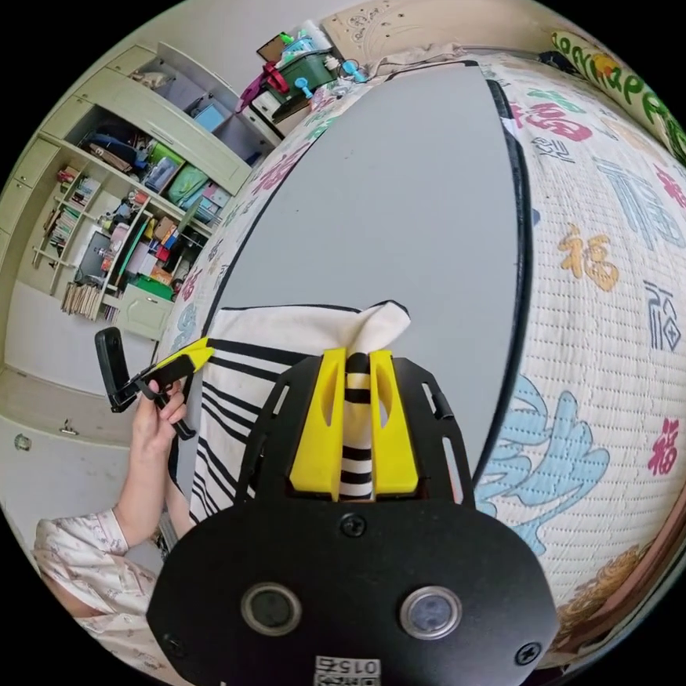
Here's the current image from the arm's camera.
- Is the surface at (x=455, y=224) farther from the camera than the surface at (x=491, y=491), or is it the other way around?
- Of the surface at (x=455, y=224) and the surface at (x=491, y=491), the more remote from the camera is the surface at (x=455, y=224).
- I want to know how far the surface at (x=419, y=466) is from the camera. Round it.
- The surface at (x=419, y=466) has a depth from the camera of 6 cm.
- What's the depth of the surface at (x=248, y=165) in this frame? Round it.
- In camera coordinates, the surface at (x=248, y=165) has a depth of 236 cm.
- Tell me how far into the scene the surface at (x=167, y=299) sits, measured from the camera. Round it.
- Measured from the camera, the surface at (x=167, y=299) is 235 cm away.
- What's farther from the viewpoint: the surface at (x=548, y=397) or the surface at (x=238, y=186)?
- Comparing the surface at (x=548, y=397) with the surface at (x=238, y=186), the object at greater depth is the surface at (x=238, y=186).
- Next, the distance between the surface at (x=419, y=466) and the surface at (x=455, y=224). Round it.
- The distance from the surface at (x=419, y=466) to the surface at (x=455, y=224) is 26 cm.
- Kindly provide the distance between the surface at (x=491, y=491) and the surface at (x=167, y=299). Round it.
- A straight line from the surface at (x=491, y=491) to the surface at (x=167, y=299) would be 338 cm long.
